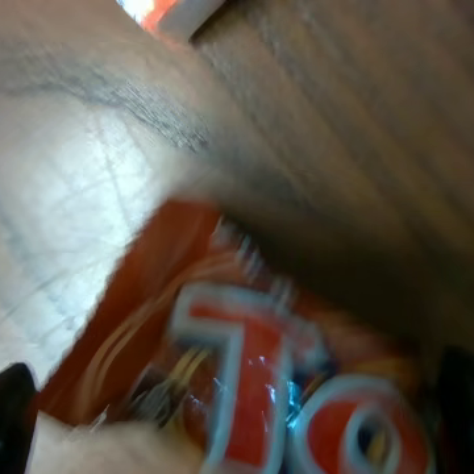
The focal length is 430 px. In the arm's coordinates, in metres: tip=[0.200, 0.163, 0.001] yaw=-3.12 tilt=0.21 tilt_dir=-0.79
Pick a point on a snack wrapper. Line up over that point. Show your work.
Snack wrapper: at (213, 354)
Spot straight below the gripper: (225, 392)
Error right in the image ≈ -0.001 m
Error up in the image ≈ 0.016 m
Image right, in the arm's axes = (cos(yaw), sin(yaw)) = (cos(-3.12), sin(-3.12)) = (-1.000, -0.022)
Image up, in the arm's axes = (-sin(yaw), cos(yaw)) = (0.022, -1.000)
Move = error right × image right + error up × image up = -0.001 × (-1.000, -0.022) + 0.016 × (0.022, -1.000) = (0.001, -0.016) m
New position = tip + move = (0.200, 0.163) + (0.001, -0.016) = (0.201, 0.147) m
Distance to move = √(0.001² + (-0.016)²) = 0.016 m
Lined up before the move (within 0.02 m)? 0.016 < 0.02, so yes
